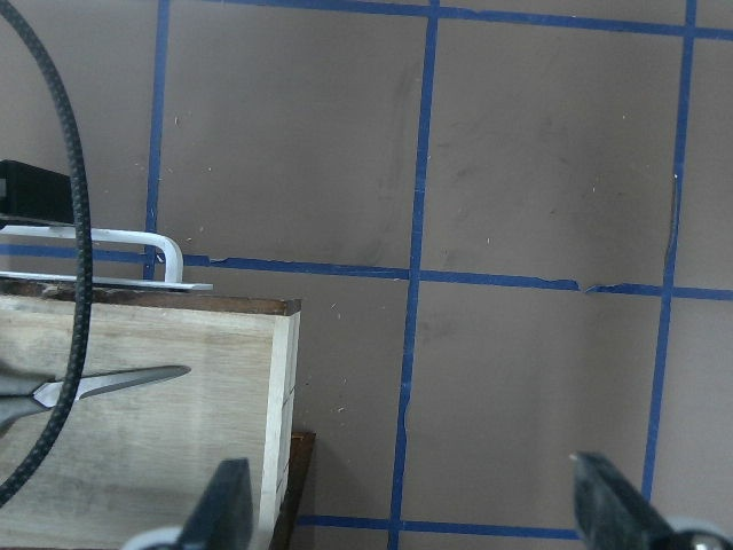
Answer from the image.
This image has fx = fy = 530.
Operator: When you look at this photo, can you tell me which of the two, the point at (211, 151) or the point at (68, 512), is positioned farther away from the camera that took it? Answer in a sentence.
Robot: The point at (211, 151) is the more distant one.
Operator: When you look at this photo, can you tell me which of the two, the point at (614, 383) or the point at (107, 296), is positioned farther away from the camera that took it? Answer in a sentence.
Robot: The point at (614, 383) is the more distant one.
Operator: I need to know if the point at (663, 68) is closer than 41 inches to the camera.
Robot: Yes.
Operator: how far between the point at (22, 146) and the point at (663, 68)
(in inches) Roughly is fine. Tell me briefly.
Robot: Approximately 23 inches.
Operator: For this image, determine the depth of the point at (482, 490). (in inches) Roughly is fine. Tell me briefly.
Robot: Roughly 20 inches.
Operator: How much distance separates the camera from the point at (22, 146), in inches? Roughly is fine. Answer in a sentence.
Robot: Its depth is about 19 inches.
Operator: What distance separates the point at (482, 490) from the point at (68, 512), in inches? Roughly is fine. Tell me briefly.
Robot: 14 inches
